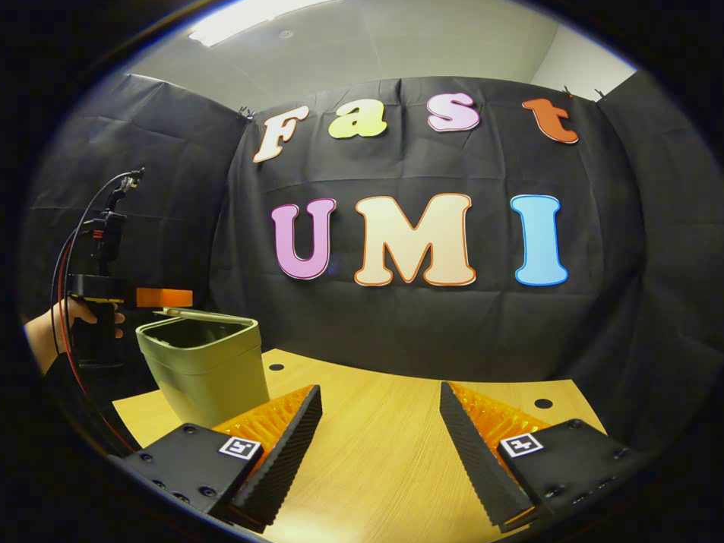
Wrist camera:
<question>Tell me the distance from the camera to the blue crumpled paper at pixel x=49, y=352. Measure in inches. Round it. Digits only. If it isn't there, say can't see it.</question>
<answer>can't see it</answer>
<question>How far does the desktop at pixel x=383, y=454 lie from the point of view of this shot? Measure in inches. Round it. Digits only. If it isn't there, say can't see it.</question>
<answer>14</answer>
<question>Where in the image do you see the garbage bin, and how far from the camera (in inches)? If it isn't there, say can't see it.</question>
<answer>x=203, y=369, 11 in</answer>
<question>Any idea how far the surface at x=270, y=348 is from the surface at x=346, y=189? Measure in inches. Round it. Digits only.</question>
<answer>30</answer>
